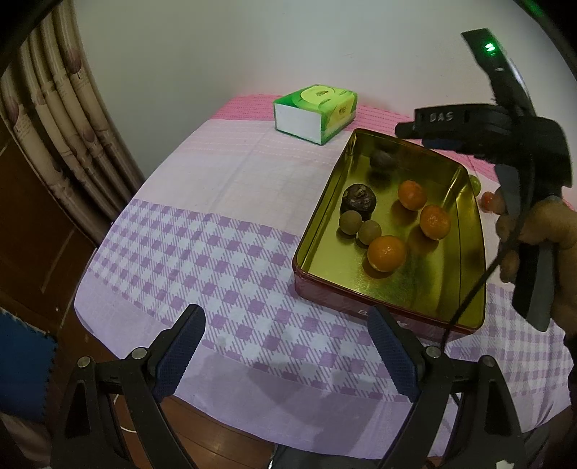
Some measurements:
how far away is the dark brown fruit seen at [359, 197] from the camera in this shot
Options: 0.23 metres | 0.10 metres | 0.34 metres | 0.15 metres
0.23 metres
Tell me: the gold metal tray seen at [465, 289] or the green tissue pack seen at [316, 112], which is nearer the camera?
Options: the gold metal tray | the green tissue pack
the gold metal tray
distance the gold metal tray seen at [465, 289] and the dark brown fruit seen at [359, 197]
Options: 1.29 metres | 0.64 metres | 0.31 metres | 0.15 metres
0.15 metres
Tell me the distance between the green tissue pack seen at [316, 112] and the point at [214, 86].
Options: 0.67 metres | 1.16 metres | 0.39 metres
0.39 metres
